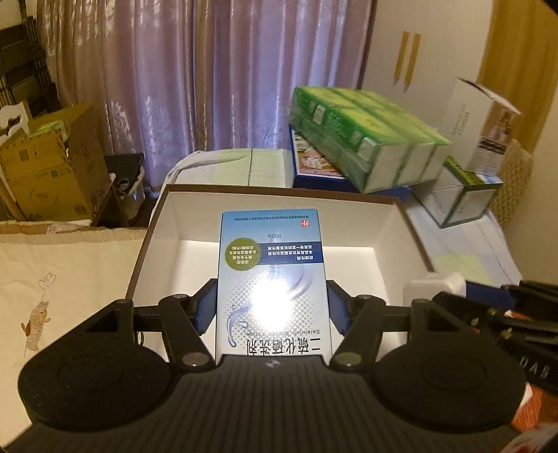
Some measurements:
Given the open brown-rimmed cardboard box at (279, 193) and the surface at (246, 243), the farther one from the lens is the open brown-rimmed cardboard box at (279, 193).
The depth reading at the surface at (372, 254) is 43 centimetres.
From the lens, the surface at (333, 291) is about 13 centimetres away.
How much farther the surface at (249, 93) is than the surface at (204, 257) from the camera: 85 centimetres.
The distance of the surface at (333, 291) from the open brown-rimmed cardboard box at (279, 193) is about 24 centimetres.
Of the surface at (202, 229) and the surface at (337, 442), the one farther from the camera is the surface at (202, 229).
